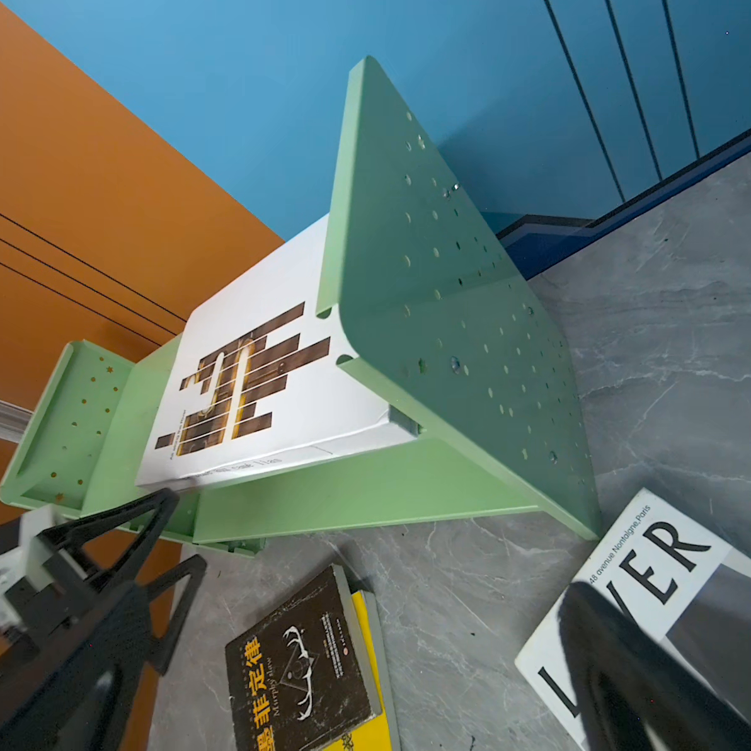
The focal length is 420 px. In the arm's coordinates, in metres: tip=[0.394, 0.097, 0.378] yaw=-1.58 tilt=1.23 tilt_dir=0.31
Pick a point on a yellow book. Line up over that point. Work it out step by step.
Yellow book: at (380, 726)
Spot straight below the gripper: (675, 668)
Offset right in the picture ≈ -0.269 m
Offset up in the picture ≈ -0.034 m
Picture right, in the arm's axes = (cos(yaw), sin(yaw)) = (cos(-1.58), sin(-1.58)) = (-0.009, -1.000)
Picture up, in the arm's axes = (-sin(yaw), cos(yaw)) = (1.000, -0.009)
Move = offset right * picture right + offset up * picture up = -0.269 * (-0.009, -1.000) + (-0.034) * (1.000, -0.009) = (-0.032, 0.269) m
Target = tip + move = (0.394, 0.097) + (-0.032, 0.269) = (0.362, 0.366) m
Distance to move = sqrt((-0.032)^2 + 0.269^2) = 0.271 m
Lined up already (within 0.02 m)? 0.271 >= 0.02, so no
